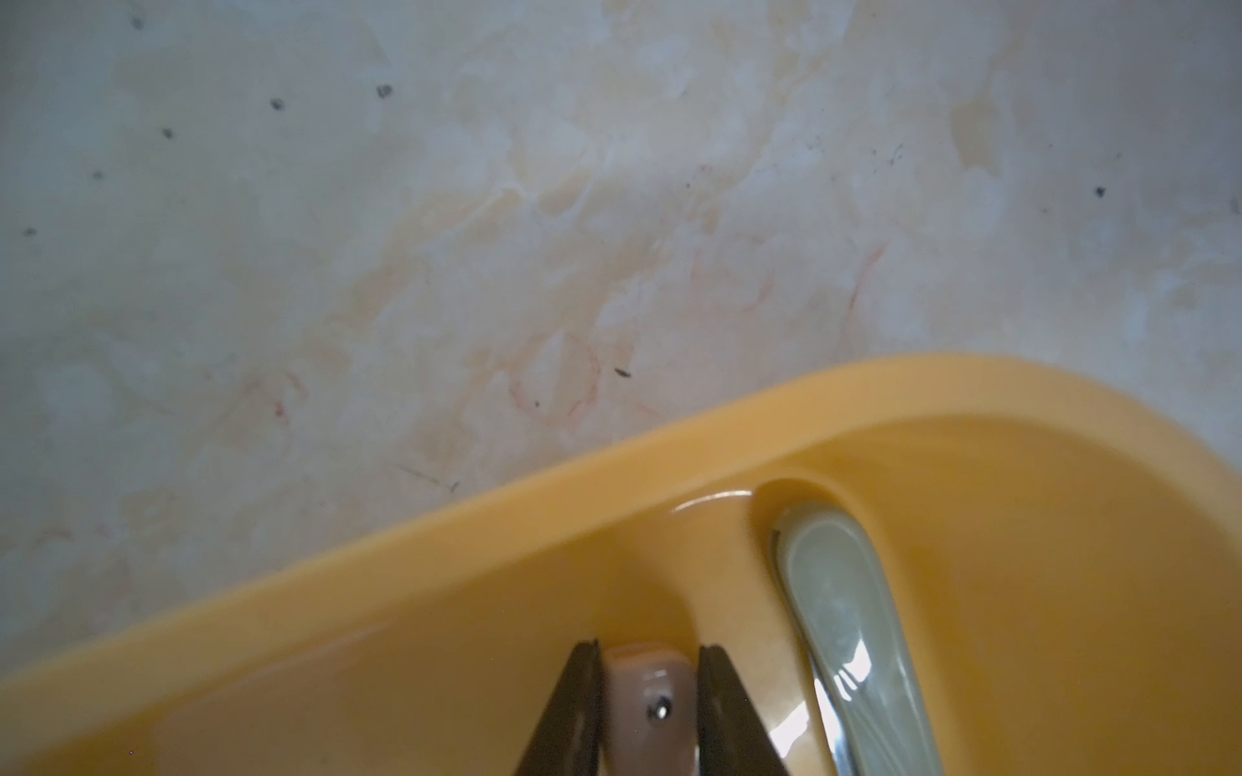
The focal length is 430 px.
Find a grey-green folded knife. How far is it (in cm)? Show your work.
Position in the image: (846, 631)
Endpoints: (810, 660), (902, 632)
Size in the image = sqrt((902 - 810)^2 + (660 - 632)^2) = 96 px
Real size: about 1.9 cm
Distance = focal length * real size / size in the image = 430 * 1.9 / 96 = 8.5 cm
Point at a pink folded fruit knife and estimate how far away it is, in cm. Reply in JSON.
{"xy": [649, 683], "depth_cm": 7.8}
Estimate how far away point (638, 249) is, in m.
0.094
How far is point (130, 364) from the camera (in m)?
0.082
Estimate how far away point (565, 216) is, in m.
0.093
